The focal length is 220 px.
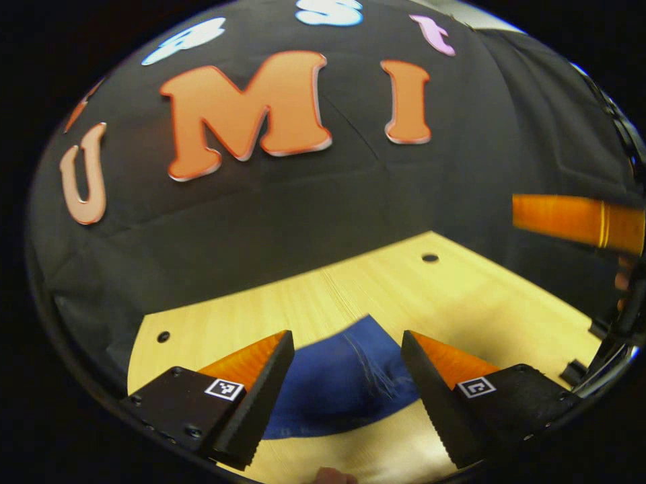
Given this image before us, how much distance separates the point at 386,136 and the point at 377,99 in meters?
0.09

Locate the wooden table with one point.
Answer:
(387, 290)

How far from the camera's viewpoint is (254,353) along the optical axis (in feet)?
0.34

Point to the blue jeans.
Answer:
[340,383]

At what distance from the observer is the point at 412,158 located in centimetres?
42.8

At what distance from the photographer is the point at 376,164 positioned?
0.43 m

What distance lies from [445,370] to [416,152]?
48.4 cm

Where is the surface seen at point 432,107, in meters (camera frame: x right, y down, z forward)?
(0.222, -0.332, 0.330)

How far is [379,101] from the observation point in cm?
32.5

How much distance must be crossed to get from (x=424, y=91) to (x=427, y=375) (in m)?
0.51

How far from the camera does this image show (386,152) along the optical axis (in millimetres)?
412

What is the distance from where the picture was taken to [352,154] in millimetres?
404

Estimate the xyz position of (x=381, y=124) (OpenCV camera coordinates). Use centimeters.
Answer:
(11.0, -27.0, 36.3)

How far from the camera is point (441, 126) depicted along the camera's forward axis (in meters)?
0.37

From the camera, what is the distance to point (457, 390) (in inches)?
2.11
